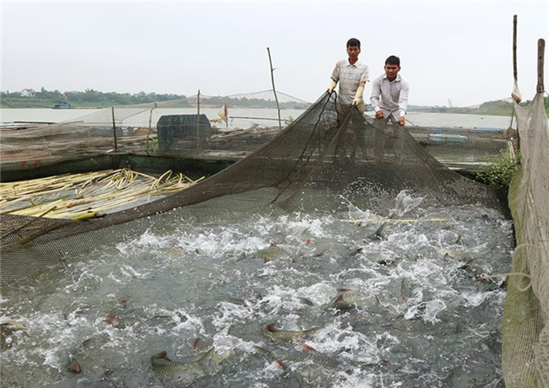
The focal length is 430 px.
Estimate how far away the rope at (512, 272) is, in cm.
200.4
